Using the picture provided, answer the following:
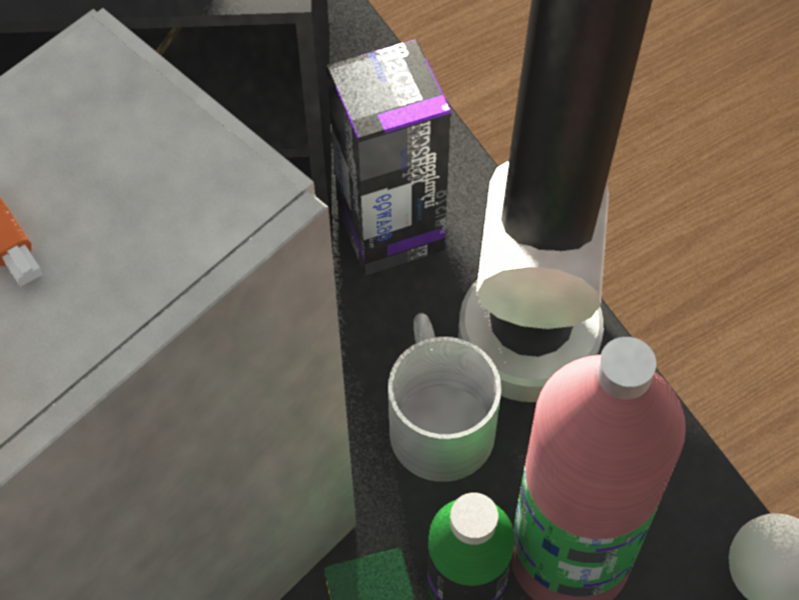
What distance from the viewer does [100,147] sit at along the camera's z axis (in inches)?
27.18

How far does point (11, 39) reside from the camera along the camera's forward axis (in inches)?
42.28

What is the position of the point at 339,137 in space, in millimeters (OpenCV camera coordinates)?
(-45, -121, 1065)

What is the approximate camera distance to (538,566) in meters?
0.964

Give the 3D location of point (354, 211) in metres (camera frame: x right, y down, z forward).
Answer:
(-0.035, -0.068, 1.106)

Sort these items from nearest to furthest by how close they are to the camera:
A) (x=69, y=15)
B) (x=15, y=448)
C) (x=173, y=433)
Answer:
1. (x=15, y=448)
2. (x=173, y=433)
3. (x=69, y=15)

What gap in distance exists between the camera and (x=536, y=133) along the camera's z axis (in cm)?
84.3

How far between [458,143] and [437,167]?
166 millimetres

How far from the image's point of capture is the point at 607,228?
195.7cm

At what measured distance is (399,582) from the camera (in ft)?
3.291

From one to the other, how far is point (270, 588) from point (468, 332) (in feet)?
0.811

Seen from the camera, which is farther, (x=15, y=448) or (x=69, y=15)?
(x=69, y=15)

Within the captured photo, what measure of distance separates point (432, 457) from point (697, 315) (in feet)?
3.092

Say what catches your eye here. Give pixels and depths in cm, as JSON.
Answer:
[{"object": "box", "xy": [390, 154], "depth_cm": 101.9}]

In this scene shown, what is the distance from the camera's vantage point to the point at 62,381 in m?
0.629

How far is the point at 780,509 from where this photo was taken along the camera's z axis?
5.766ft

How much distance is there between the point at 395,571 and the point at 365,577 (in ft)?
0.071

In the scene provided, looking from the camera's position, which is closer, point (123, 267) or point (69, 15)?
point (123, 267)
